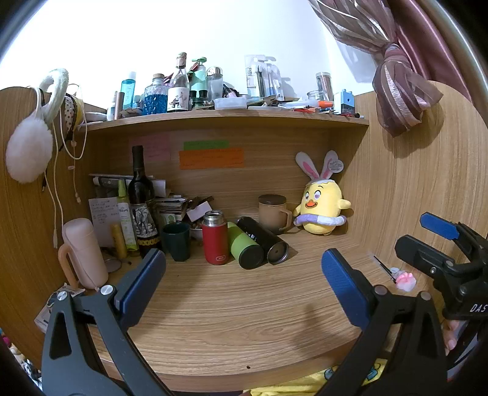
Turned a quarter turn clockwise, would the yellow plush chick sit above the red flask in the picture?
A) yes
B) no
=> B) no
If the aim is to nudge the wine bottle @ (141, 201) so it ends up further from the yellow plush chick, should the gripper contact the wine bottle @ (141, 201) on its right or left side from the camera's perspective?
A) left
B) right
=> B) right
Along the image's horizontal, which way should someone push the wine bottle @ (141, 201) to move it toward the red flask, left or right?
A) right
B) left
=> A) right
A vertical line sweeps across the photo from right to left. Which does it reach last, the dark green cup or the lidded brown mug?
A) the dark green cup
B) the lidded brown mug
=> A) the dark green cup
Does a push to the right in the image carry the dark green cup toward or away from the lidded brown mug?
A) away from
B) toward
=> B) toward
